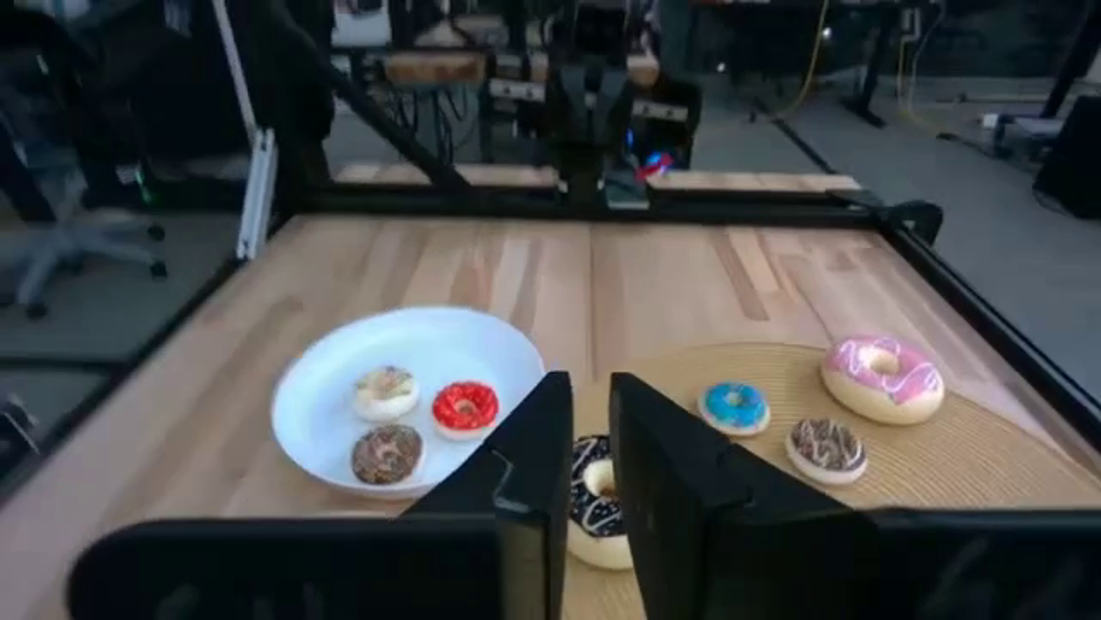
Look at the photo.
Imagine looking back at the camera from the far side of the scene. Would the small brown donut at <387, 453> be on your right or left compared to the sprinkled cream donut at <597, 545>?

right

Is the small brown donut at <387, 453>'s pixel column index in the image higher than the sprinkled cream donut at <597, 545>'s?

no

